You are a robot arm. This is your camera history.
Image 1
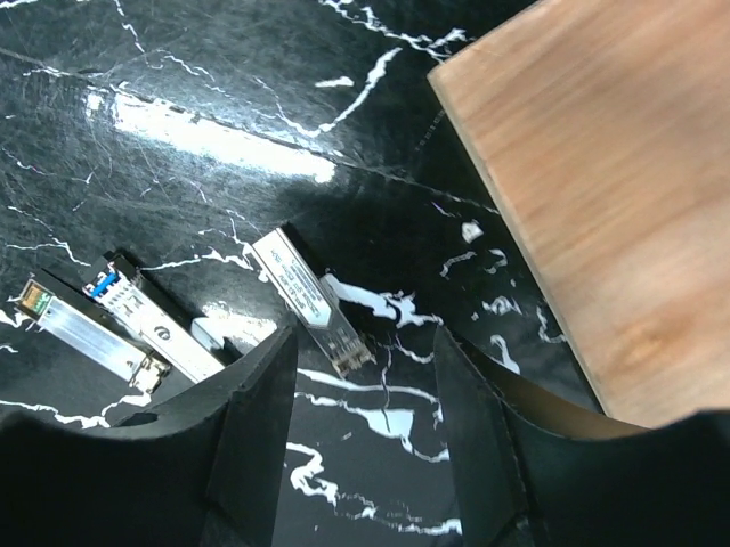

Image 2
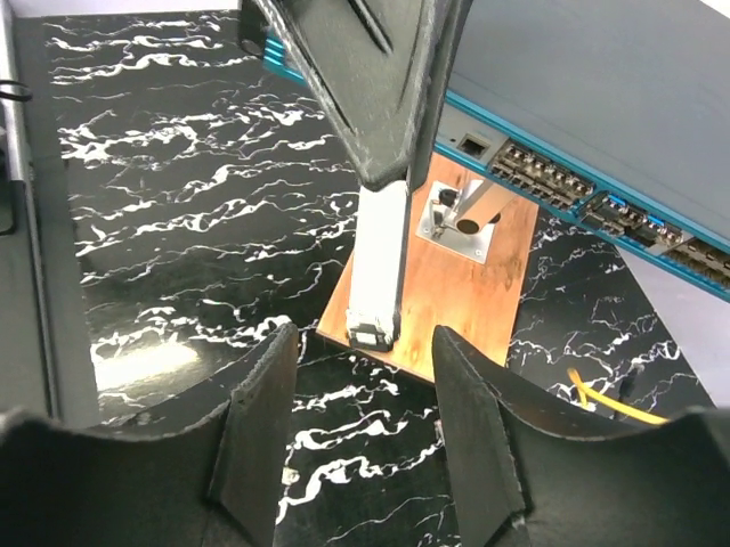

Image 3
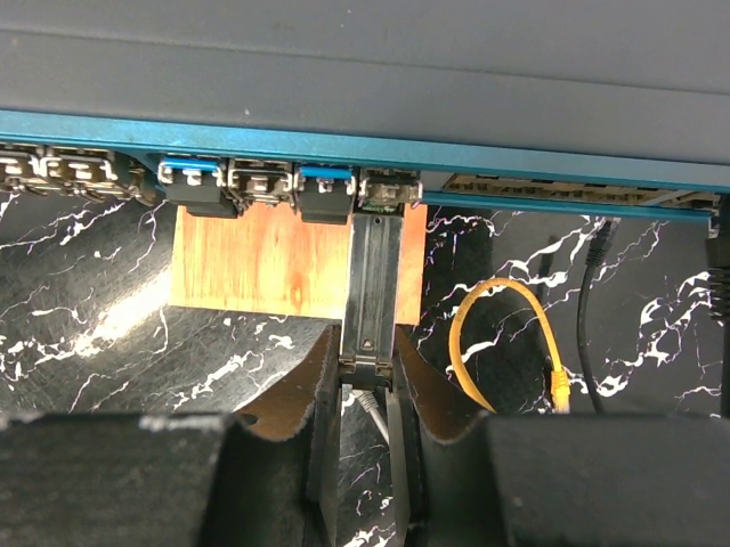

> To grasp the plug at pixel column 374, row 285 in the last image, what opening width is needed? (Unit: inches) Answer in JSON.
{"estimate_in": 0.5}
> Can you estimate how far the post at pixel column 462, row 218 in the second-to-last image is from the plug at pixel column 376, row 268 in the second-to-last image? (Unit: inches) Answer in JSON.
{"estimate_in": 16.8}
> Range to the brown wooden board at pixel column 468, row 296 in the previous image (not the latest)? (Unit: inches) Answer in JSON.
{"estimate_in": 22.2}
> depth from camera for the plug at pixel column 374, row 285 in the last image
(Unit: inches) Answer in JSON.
{"estimate_in": 4.6}
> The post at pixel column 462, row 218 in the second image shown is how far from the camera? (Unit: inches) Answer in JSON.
{"estimate_in": 20.9}
